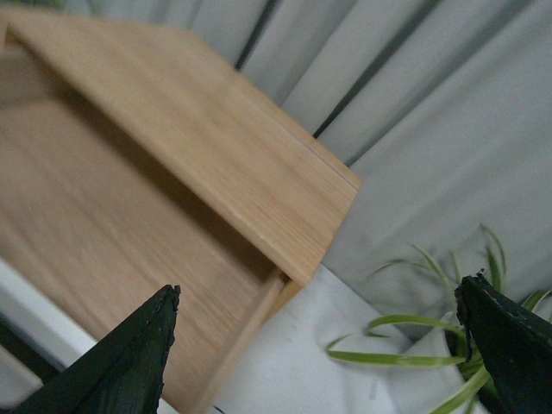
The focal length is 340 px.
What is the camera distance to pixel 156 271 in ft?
1.073

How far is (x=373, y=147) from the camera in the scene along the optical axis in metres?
0.499

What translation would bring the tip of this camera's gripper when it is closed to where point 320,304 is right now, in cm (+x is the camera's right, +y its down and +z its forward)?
(6.5, 13.3, 46.9)

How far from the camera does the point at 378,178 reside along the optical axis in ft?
1.709

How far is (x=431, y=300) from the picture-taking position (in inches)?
22.62

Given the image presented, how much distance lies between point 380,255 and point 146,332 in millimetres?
543

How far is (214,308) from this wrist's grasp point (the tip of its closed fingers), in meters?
0.250

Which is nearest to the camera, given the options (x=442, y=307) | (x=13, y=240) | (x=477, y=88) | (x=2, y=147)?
(x=13, y=240)

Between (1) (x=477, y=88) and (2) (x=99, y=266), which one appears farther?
(1) (x=477, y=88)

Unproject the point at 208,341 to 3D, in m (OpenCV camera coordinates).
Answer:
(-0.062, 0.119, 0.310)

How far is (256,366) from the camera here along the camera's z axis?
0.431m

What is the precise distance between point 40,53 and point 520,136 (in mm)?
535

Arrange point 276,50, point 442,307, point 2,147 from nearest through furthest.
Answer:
1. point 2,147
2. point 276,50
3. point 442,307

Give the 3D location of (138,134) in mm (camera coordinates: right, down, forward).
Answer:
(-120, -67, 299)

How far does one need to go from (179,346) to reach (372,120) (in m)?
0.376

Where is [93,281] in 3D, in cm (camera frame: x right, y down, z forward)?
(-15.9, 6.1, 29.7)

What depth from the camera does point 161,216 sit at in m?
0.368

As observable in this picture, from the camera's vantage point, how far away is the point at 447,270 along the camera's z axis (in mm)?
541

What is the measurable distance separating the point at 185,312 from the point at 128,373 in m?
0.255

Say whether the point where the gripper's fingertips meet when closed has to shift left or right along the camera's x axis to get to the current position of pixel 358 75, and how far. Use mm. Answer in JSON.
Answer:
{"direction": "right", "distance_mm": 103}

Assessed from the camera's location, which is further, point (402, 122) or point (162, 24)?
point (162, 24)

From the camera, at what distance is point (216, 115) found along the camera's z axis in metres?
0.407

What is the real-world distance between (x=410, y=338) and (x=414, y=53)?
0.479 metres

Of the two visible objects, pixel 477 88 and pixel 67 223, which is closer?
pixel 67 223

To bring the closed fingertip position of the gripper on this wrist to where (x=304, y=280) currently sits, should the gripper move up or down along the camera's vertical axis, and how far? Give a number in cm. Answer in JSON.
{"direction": "down", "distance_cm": 3.3}

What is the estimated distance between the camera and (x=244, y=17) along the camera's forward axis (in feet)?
1.568

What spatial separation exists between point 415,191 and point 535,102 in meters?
0.176
